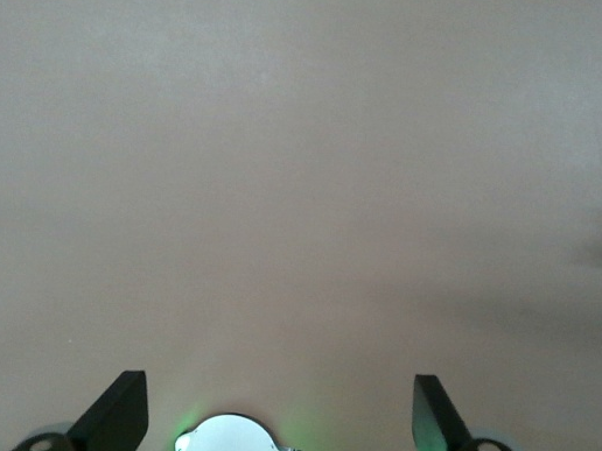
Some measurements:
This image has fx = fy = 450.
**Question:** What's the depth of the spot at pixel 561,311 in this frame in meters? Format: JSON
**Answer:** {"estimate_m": 0.601}

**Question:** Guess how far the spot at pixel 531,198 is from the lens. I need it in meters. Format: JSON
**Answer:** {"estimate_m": 0.575}

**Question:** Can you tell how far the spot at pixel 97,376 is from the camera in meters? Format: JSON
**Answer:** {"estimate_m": 0.706}

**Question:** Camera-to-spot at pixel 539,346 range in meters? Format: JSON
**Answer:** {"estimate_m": 0.614}

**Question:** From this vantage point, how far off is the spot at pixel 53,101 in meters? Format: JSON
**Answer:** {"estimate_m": 0.620}

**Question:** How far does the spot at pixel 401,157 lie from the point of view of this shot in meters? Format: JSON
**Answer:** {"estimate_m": 0.583}

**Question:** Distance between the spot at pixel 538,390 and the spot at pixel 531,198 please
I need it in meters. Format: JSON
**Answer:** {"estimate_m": 0.278}

